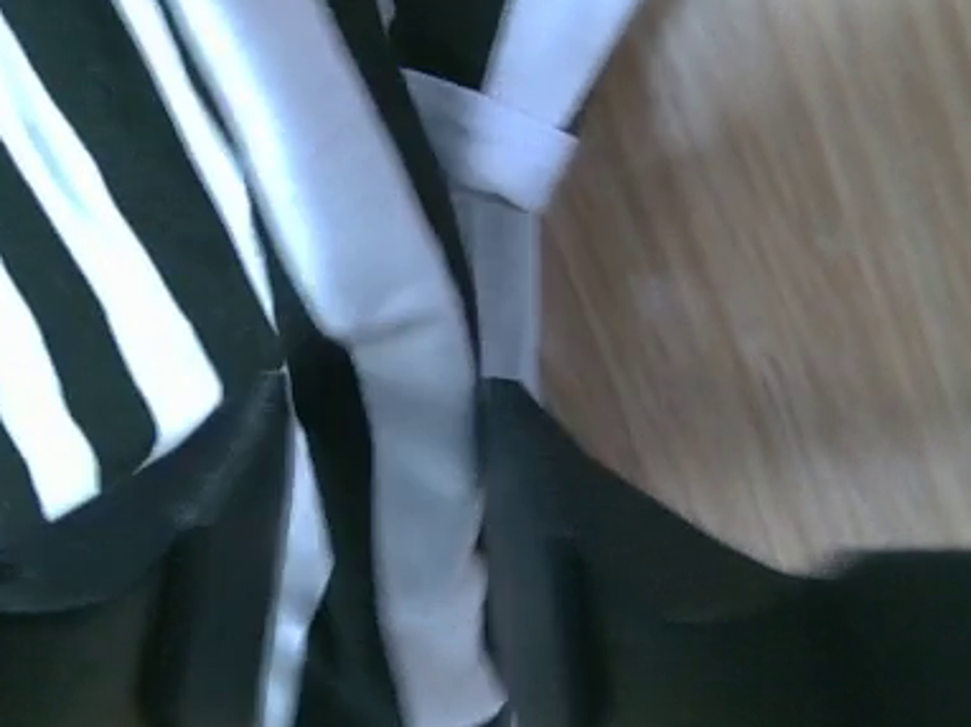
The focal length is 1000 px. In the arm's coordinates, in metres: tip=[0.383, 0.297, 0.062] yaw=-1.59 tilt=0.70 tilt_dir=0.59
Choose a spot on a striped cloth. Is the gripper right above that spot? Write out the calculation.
Striped cloth: at (184, 115)
Going straight down, the gripper lands at: (381, 393)
Offset right in the image ~ -0.030 m
Offset up in the image ~ 0.040 m
Image right, in the arm's axes = (cos(yaw), sin(yaw)) = (cos(-1.59), sin(-1.59)) = (-0.019, -1.000)
Image up, in the arm's axes = (-sin(yaw), cos(yaw)) = (1.000, -0.019)
Move = offset right * image right + offset up * image up = -0.030 * (-0.019, -1.000) + 0.040 * (1.000, -0.019) = (0.041, 0.029) m
New position = tip + move = (0.383, 0.297) + (0.041, 0.029) = (0.424, 0.326) m
Distance to move = sqrt(0.041**2 + 0.029**2) = 0.050 m
Lined up (within 0.02 m)? 0.050 >= 0.02, so no
